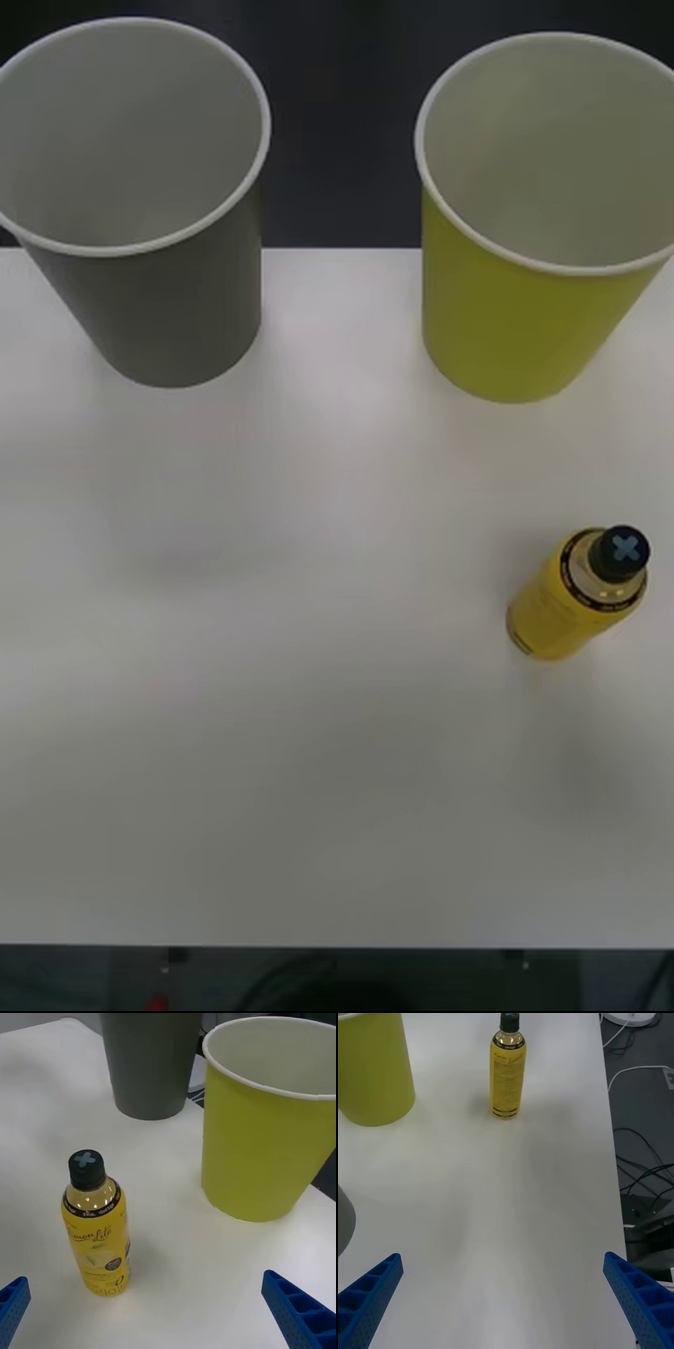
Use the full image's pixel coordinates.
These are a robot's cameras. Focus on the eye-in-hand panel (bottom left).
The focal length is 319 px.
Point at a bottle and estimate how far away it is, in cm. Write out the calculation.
Location: (96, 1225)
Edges: (65, 1226), (126, 1219)
Span in pixels = sqrt((126 - 65)^2 + (1226 - 1219)^2) = 61 px
Real span: about 6.0 cm
Depth = focal length * real span / span in pixels = 319 * 6.0 / 61 = 31.4 cm
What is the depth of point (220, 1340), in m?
0.369
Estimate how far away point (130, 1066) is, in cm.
57.4
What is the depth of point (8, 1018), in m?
1.732
